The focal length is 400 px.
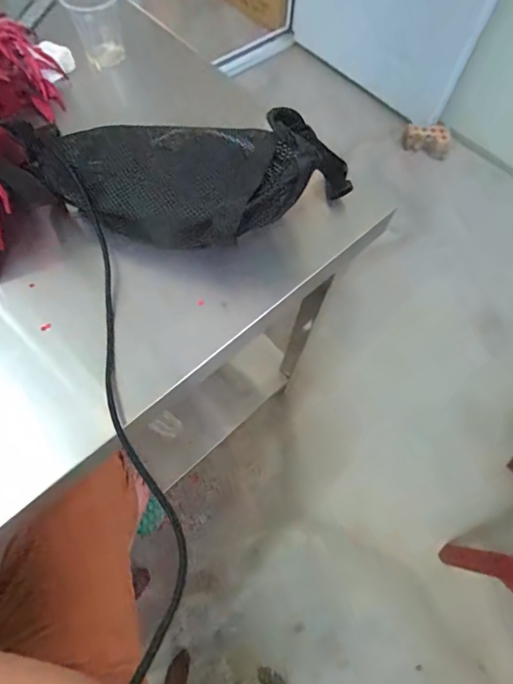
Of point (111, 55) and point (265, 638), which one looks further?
point (265, 638)

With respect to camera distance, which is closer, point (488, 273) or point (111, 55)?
point (111, 55)

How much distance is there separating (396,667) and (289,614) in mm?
266

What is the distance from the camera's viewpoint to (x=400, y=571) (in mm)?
990

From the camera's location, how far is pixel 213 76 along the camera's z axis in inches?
27.32

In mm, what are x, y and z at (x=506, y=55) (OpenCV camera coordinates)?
(861, -985, 1359)

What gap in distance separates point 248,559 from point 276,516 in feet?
0.405

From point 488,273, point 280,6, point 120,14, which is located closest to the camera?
point 120,14

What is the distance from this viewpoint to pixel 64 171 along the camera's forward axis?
40.6cm

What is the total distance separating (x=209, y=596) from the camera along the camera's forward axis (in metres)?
0.996

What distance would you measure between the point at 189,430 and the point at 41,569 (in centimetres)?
53.7

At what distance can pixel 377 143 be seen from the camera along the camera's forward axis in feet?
4.842

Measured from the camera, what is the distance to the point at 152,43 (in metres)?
0.559

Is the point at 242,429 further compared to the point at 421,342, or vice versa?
the point at 421,342

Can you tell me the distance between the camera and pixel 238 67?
69.44 inches

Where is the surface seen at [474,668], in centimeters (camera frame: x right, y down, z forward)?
(48.9, 73.1, 92.2)

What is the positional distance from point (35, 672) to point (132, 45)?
698 mm

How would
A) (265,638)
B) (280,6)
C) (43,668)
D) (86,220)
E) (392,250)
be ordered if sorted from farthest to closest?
1. (280,6)
2. (392,250)
3. (265,638)
4. (86,220)
5. (43,668)

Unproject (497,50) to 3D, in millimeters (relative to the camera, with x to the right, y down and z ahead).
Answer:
(832, -1004, 1359)

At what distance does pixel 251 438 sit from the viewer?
1094 millimetres

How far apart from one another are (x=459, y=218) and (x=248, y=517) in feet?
3.645

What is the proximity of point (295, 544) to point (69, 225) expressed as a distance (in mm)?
927

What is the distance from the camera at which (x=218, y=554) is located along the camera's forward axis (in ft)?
3.382
